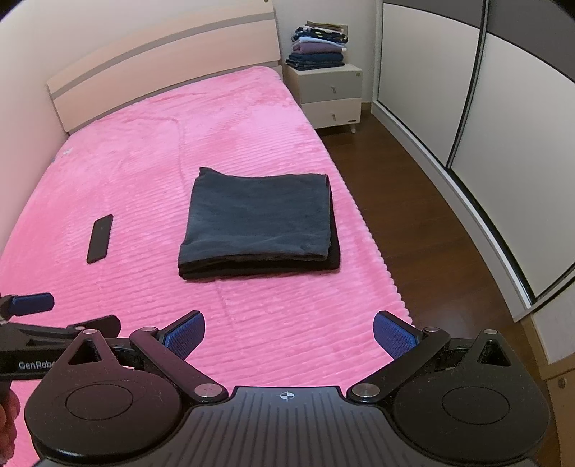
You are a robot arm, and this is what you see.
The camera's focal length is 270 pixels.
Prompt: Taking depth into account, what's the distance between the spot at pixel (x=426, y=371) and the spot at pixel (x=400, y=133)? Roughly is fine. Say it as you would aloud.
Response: One hundred seventy-seven centimetres.

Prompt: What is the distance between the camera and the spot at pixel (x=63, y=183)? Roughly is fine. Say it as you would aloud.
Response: Eighty-five centimetres.

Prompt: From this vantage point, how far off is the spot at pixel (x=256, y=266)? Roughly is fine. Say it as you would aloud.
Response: Fifty-one centimetres.

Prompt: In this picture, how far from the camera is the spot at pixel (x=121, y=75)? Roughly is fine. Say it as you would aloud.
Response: One hundred twelve centimetres.

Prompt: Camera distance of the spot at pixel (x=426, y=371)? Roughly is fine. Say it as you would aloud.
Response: Six centimetres.

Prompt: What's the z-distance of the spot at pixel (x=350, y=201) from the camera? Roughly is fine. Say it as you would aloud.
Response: Sixty-three centimetres.

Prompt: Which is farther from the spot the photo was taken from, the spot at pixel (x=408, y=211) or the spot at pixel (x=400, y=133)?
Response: The spot at pixel (x=400, y=133).

